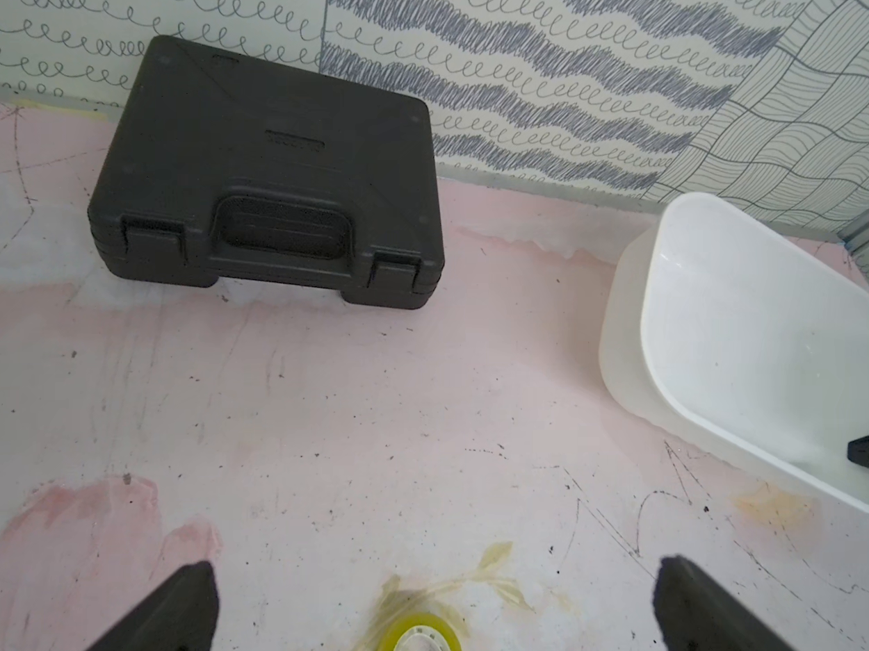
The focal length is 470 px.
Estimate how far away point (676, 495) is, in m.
0.38
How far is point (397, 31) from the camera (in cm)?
39.9
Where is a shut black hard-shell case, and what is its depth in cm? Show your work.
Pixel: (267, 170)
Opposite edges: (109, 147), (441, 231)
Apparent size = sqrt((441 - 109)^2 + (231 - 147)^2) = 342 px
Actual size: about 22.6 cm
Depth = focal length * actual size / apparent size = 470 * 22.6 / 342 = 31.1 cm
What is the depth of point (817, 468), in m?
0.39
